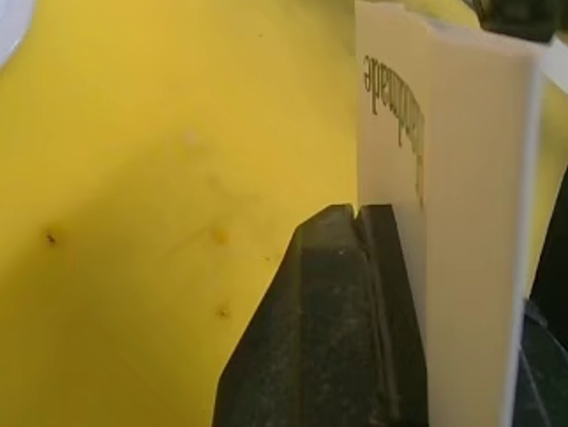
1. In this image, is the spot at (x=149, y=323) over 3 inches away from the camera? Answer yes or no.
yes
2. what is distance of the spot at (x=136, y=290) to the camera
Tell me briefly.
I'd estimate 5.9 inches.
3. What depth would a depth sensor at the camera report for the spot at (x=404, y=297)? Tell me briefly.
I'd estimate 2.7 inches.
4. distance camera the spot at (x=78, y=316)
Tell me briefly.
Maybe 5.4 inches.
5. Is the spot at (x=39, y=325) less than 10 inches out from the lens? Answer yes or no.
yes
6. Range to the spot at (x=224, y=216)? Tell me briefly.
About 7.0 inches.
